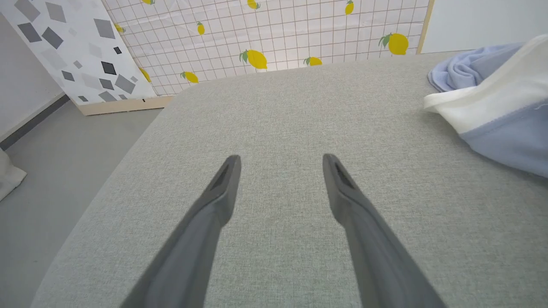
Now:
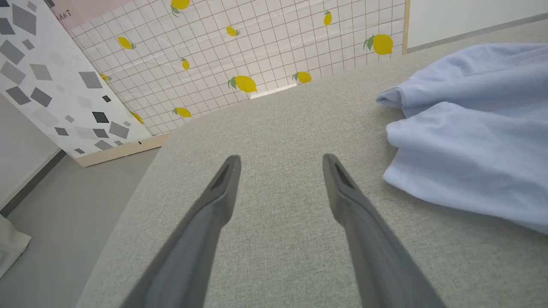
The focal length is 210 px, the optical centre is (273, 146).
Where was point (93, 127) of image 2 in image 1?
[100, 77]
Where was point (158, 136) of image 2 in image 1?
[162, 97]
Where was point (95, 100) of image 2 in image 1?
[106, 50]
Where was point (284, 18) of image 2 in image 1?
[306, 0]
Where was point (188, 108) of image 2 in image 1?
[196, 74]
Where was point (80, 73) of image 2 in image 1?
[95, 20]
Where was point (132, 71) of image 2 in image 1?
[147, 26]
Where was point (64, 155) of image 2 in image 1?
[67, 100]
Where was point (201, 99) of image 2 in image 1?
[210, 67]
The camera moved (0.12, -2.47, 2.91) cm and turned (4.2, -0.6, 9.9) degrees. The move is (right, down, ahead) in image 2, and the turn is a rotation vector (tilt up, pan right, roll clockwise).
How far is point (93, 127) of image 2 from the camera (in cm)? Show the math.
Same point in image 1: (100, 77)
Lens distortion: small
With the camera's turn undone = (100, 77) rotated by (-4.2, 0.6, -9.9) degrees = (99, 124)
Parallax in x = 99 - 93 = 6 px, too small to triangulate
Depth by eye ≈ 102.3 cm
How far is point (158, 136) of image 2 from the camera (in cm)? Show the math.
Same point in image 1: (162, 97)
Lens distortion: small
With the camera's turn undone = (162, 97) rotated by (-4.2, 0.6, -9.9) degrees = (161, 132)
Parallax in y = 132 - 136 = -4 px, too small to triangulate
Depth by eye ≈ 108.1 cm
